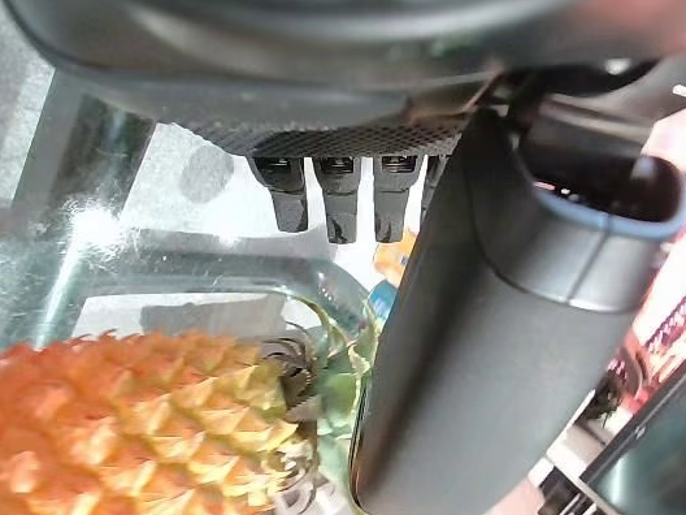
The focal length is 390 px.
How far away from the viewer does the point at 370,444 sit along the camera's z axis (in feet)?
0.276

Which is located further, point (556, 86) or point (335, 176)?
point (335, 176)

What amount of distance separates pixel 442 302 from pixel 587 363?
23 mm

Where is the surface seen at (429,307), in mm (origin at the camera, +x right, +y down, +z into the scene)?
(14, 8, 63)

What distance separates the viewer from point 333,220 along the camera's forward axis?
19.2 cm

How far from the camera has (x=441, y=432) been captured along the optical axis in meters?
0.070

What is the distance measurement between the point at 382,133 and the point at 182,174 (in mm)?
232

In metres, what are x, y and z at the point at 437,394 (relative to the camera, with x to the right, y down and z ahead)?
(0.016, 0.024, 0.066)

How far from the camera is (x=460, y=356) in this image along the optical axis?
6.1 cm

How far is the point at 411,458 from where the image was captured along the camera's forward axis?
0.249ft

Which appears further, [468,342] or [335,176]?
[335,176]

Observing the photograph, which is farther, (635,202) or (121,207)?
(121,207)

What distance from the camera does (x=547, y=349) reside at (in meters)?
0.055

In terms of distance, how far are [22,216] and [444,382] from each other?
27.3cm

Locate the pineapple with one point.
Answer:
(114,440)

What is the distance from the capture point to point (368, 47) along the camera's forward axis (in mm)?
49

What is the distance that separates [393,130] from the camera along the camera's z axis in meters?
0.088
